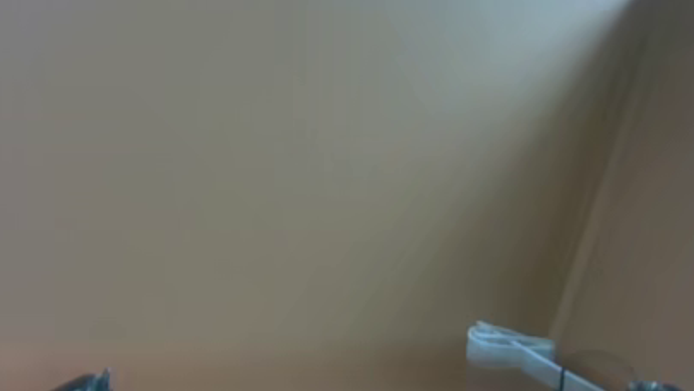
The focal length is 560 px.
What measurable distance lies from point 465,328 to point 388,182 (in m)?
0.346

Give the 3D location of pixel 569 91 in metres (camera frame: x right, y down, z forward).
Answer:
(0.395, -0.183, 0.961)

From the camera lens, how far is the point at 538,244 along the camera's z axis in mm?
1024

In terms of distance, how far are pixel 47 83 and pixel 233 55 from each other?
189 mm

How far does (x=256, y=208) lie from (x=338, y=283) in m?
0.179

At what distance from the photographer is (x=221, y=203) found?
67.7cm

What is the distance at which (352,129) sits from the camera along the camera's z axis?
29.38 inches

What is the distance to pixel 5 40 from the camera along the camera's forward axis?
53.1 centimetres

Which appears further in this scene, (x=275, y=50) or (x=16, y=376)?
(x=275, y=50)

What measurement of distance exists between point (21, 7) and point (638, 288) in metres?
0.979

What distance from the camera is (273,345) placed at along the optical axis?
2.513ft

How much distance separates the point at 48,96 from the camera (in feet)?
1.833

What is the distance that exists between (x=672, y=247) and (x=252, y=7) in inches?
30.67

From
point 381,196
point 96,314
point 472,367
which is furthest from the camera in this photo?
point 472,367

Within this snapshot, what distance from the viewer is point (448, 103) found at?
821 mm

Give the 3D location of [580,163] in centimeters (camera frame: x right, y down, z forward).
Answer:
(44.5, -6.0, 103.2)

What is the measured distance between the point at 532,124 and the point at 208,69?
55.8 cm

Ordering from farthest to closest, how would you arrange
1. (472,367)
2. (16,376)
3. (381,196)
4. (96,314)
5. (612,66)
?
(612,66) > (472,367) > (381,196) > (96,314) > (16,376)

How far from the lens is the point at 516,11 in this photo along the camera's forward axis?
847 millimetres

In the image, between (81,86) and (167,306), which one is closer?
(81,86)

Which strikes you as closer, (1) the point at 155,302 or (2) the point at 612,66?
(1) the point at 155,302

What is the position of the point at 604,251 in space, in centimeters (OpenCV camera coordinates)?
(48.6, 10.5, 101.3)

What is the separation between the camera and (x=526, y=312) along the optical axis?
1.058m
